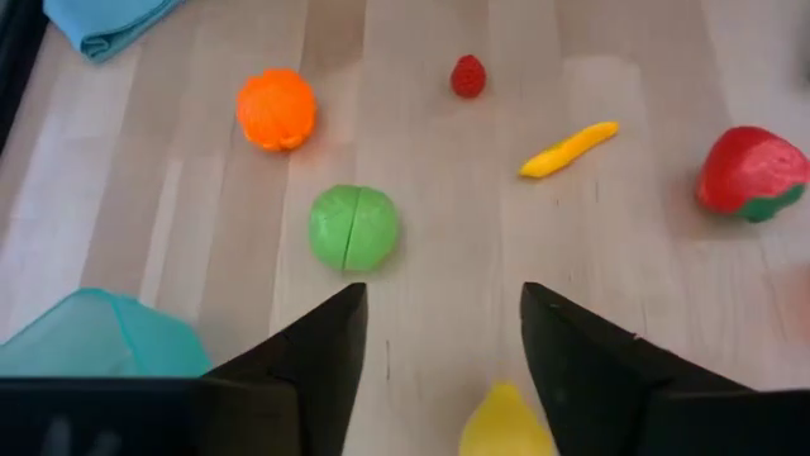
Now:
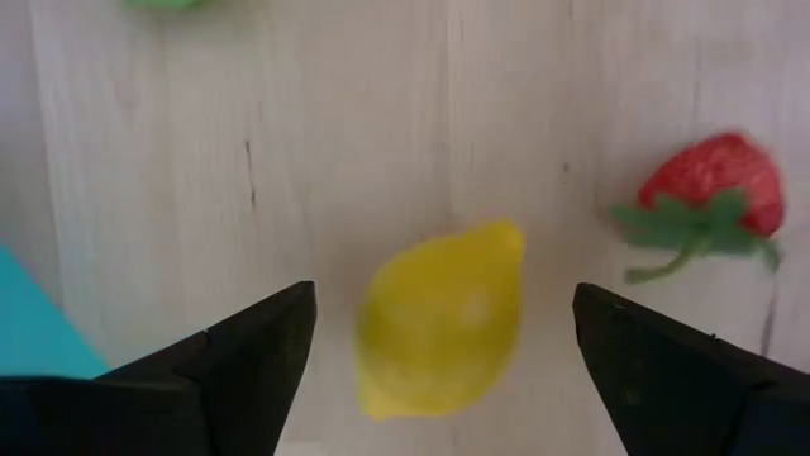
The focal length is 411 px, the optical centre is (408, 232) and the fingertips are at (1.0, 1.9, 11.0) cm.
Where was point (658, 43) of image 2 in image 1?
[620, 299]
